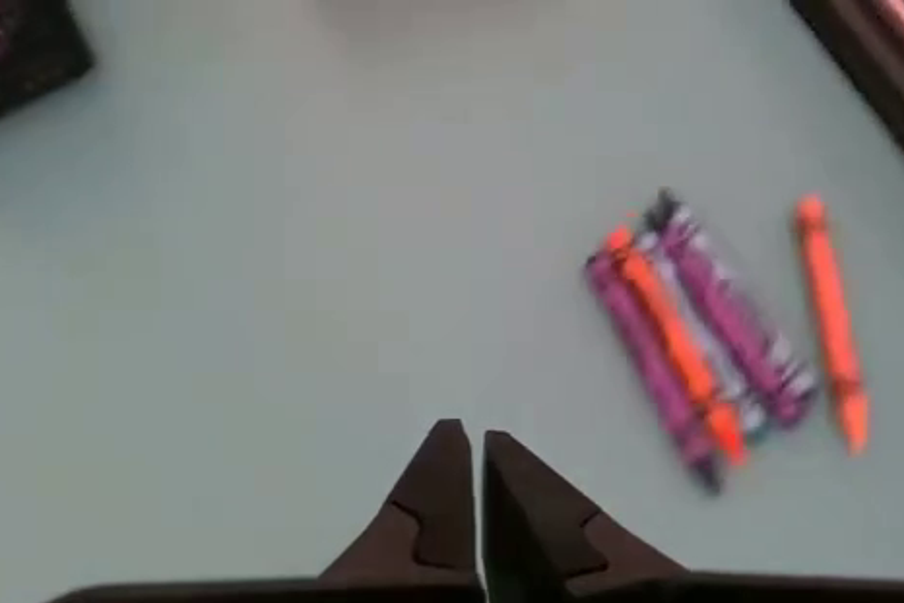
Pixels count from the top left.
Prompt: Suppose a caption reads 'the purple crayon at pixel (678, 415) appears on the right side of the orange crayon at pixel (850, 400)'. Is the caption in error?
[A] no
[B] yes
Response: [B] yes

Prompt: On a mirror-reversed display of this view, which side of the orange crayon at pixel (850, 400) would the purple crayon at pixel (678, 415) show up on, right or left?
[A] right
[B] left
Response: [A] right

